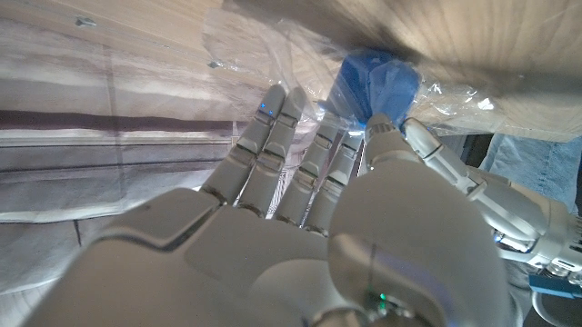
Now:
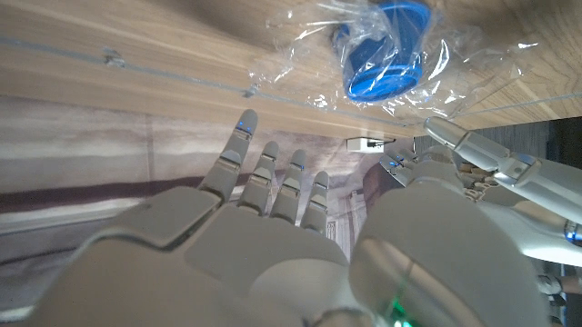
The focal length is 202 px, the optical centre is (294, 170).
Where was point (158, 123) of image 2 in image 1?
[118, 57]
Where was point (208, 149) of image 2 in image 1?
[172, 92]
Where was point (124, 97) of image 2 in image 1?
[83, 33]
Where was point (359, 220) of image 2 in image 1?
hidden
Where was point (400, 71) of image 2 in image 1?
moved
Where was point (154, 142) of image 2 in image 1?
[114, 76]
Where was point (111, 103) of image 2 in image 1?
[65, 31]
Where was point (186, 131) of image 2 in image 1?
[149, 70]
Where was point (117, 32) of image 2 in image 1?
[97, 16]
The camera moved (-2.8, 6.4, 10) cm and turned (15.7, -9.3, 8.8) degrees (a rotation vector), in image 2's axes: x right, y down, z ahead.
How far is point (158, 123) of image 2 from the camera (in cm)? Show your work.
Match in image 1: (118, 57)
Lens distortion: small, but non-square pixels can throw off triangulation
Estimated depth ≈ 49.2 cm
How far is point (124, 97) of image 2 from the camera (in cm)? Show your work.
Match in image 1: (83, 33)
Lens distortion: small, but non-square pixels can throw off triangulation
Estimated depth ≈ 37.1 cm
